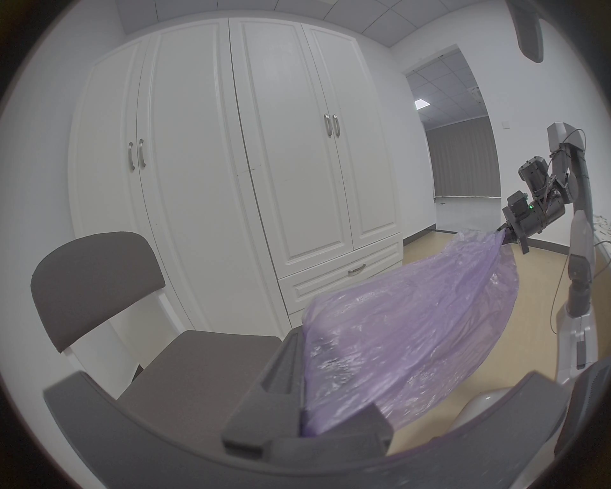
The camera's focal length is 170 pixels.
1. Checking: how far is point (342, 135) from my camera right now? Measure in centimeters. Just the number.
67.6
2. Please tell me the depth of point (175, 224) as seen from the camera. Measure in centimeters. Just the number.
48.1
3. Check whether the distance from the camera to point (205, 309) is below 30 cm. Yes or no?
no
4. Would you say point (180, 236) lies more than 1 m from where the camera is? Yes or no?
no
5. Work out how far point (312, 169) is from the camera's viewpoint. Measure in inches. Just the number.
25.6
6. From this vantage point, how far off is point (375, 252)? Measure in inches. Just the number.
33.9
